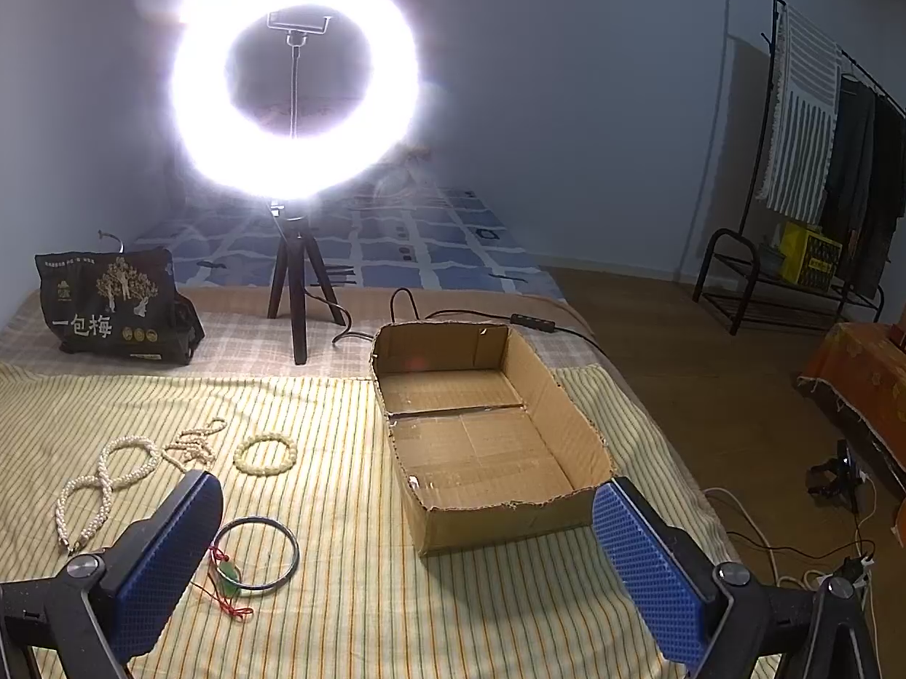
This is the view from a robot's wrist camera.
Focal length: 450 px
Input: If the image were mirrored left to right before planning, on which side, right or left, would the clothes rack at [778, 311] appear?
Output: left
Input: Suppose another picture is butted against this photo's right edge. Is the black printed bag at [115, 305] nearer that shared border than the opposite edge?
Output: no
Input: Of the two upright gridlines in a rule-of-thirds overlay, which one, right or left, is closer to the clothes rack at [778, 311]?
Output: right
